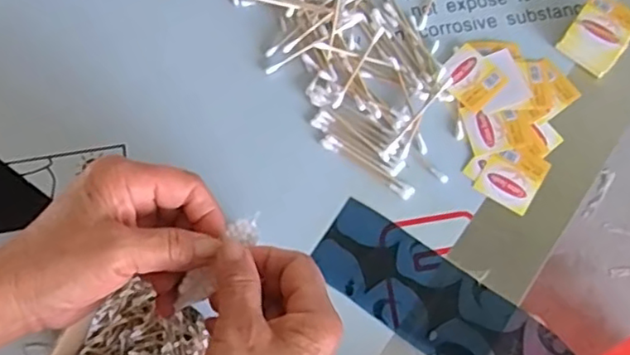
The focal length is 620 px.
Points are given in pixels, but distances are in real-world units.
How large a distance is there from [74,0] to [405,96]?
0.872 ft

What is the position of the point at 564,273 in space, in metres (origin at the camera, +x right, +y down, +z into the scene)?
(0.356, 0.136, 0.869)

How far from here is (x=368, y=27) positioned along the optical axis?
46.5 cm

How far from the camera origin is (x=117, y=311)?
829 mm

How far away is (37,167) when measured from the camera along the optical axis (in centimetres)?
44.1

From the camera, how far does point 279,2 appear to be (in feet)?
1.511

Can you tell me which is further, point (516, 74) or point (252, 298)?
point (516, 74)

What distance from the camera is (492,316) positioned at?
15.84 inches

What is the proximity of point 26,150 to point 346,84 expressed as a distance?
23.3 cm

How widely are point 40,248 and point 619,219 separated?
82.0 centimetres

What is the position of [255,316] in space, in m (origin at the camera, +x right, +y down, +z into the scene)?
(-0.028, 0.066, 0.295)

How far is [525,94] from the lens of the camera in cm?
44.5

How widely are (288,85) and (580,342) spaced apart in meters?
0.620

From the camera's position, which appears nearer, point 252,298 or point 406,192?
point 252,298

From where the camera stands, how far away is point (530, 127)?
0.438 metres

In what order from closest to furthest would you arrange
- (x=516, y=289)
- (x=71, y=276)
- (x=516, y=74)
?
1. (x=71, y=276)
2. (x=516, y=289)
3. (x=516, y=74)

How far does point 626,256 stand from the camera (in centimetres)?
86.6

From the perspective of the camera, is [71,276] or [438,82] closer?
[71,276]

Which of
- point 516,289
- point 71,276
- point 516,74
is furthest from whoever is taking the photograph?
point 516,74

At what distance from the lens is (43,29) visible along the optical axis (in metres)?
0.475

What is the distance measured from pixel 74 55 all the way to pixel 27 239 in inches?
8.33

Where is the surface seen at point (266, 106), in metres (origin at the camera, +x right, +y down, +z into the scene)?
(-0.036, -0.052, 0.453)

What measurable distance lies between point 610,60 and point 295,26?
23.1 centimetres
